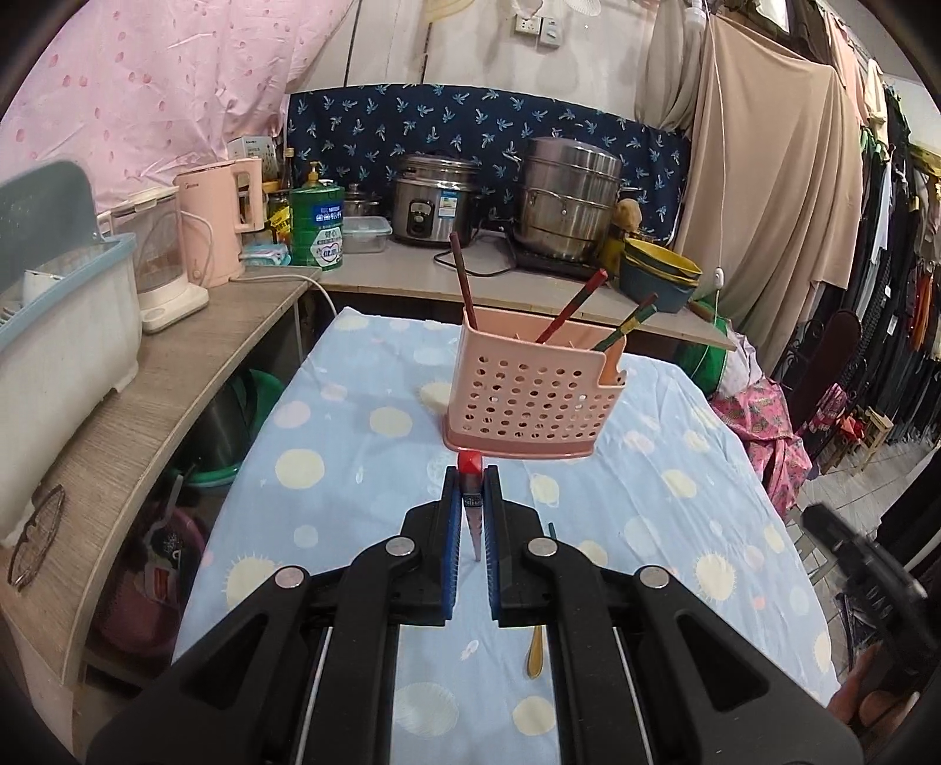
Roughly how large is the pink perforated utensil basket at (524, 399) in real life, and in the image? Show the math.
Real size ≈ 16.0 cm
Opposite edges: (524, 458), (548, 317)
Size in pixels = √((548 - 524)² + (458 - 317)²) = 143 px
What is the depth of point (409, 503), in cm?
32.9
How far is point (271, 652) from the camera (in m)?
0.041
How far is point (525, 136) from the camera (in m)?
0.992
